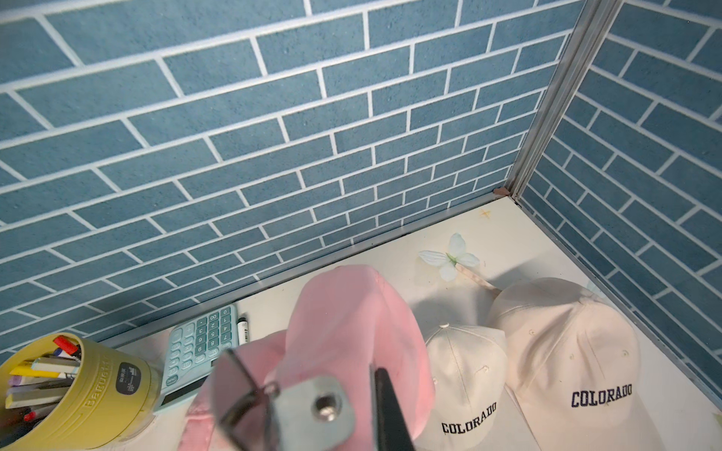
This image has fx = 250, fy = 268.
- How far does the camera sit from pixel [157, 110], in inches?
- roughly 11.2 inches
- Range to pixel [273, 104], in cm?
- roughly 32.4 centimeters
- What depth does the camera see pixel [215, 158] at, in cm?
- roughly 34.4 centimeters
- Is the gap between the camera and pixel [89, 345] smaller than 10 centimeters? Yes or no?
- no
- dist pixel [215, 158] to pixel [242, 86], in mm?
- roughly 101 millimeters
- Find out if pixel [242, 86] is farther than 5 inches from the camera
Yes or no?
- yes
